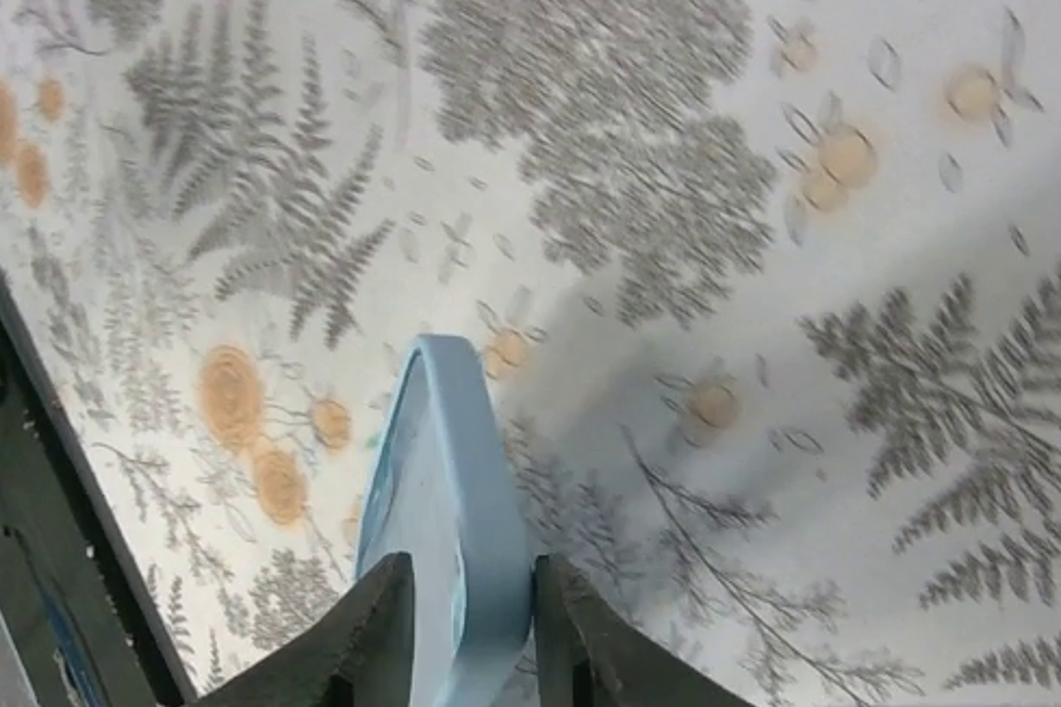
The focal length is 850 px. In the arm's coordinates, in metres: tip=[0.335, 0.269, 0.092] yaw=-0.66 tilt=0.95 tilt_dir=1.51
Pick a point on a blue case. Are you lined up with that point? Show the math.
Blue case: pixel (471, 623)
Going straight down, the gripper lands at: (672, 511)
Gap right in the image ≈ 0.006 m (measured in the arm's xy plane; from this camera angle, the point appears left of the landing spot)
Gap up in the image ≈ -0.005 m
Image right, in the arm's axes = (cos(yaw), sin(yaw)) = (cos(-0.66), sin(-0.66)) = (0.790, -0.613)
Image up, in the arm's axes = (-sin(yaw), cos(yaw)) = (0.613, 0.790)
Move = gap right · image right + gap up · image up = 0.006 · (0.790, -0.613) + (-0.005) · (0.613, 0.790) = (0.002, -0.008) m
New position = tip + move = (0.335, 0.269) + (0.002, -0.008) = (0.337, 0.261) m
Distance to move = √(0.002² + (-0.008)²) = 0.008 m
Lined up (within 0.02 m)? 0.008 < 0.02, so yes
